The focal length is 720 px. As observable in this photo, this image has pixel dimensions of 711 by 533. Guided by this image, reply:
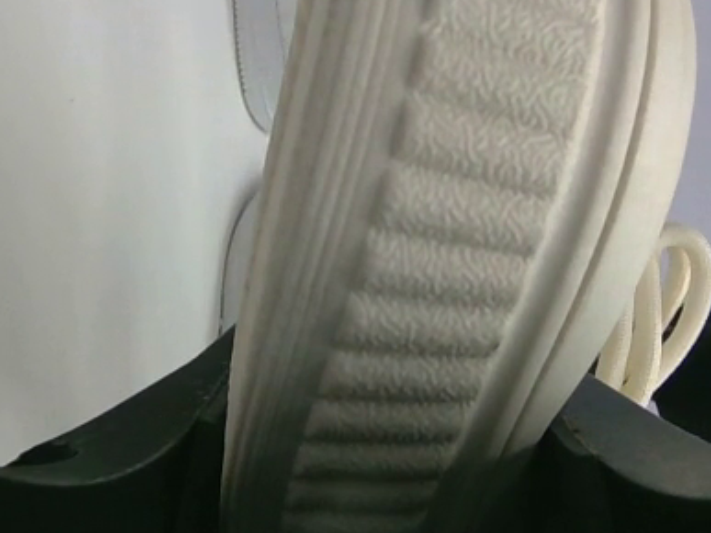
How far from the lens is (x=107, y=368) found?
0.333 metres

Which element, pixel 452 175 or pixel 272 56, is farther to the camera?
pixel 272 56

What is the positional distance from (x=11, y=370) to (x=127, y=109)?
0.148 metres

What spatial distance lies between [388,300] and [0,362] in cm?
24.5

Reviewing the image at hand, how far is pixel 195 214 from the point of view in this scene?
1.389ft

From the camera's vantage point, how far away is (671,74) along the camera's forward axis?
0.072 metres

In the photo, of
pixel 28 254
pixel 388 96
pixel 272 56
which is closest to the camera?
pixel 388 96

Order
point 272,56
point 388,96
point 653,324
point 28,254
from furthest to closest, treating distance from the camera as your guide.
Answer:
point 272,56 → point 28,254 → point 653,324 → point 388,96

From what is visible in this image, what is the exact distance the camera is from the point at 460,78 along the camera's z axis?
65 millimetres

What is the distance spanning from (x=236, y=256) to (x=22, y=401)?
0.194m

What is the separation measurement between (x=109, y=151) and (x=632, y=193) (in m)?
0.315

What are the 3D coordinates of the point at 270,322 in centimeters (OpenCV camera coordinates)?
(-0.8, 0.5, 7.2)

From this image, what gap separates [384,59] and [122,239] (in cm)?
31.0

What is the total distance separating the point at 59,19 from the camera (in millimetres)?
316

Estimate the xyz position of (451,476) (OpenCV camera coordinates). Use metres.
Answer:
(0.011, 0.023, 0.080)

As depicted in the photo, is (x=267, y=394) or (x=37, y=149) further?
(x=37, y=149)

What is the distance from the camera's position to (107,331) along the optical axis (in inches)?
13.17

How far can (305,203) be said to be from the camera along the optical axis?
67 millimetres

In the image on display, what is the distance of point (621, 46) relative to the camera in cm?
6.9

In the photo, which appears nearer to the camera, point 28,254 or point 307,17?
point 307,17

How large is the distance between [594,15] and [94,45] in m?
0.322

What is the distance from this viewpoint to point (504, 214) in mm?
69

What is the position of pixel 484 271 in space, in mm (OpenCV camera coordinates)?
(13, 0, 70)
